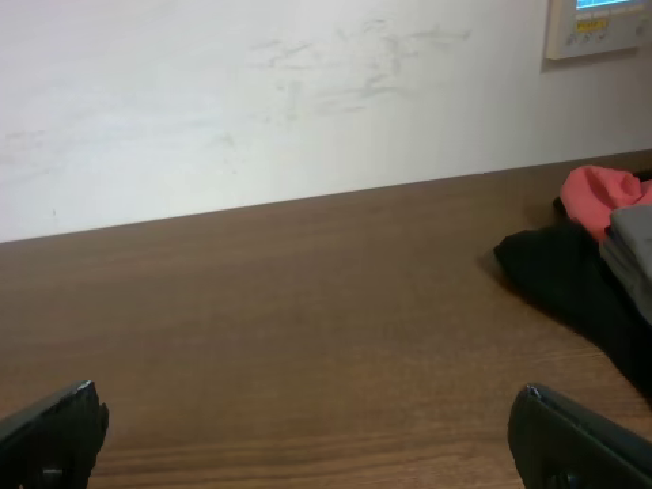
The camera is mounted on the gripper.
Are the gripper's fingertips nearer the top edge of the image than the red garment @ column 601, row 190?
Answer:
no
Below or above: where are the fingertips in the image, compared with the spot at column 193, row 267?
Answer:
below
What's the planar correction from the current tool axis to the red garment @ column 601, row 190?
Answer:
right 284 millimetres; down 59 millimetres
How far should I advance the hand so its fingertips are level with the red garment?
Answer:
337 millimetres
